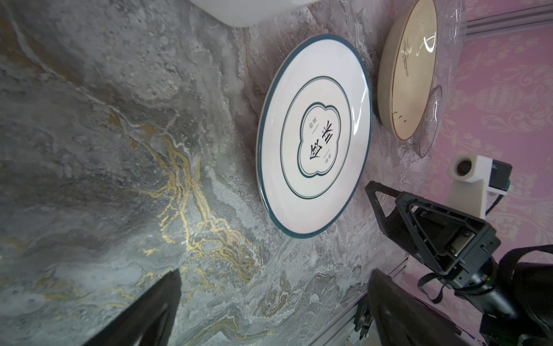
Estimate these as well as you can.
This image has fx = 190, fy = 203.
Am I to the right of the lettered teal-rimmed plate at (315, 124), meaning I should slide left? No.
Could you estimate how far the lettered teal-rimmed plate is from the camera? 19.7 cm.
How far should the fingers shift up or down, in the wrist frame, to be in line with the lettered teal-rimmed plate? 3.8 cm up.
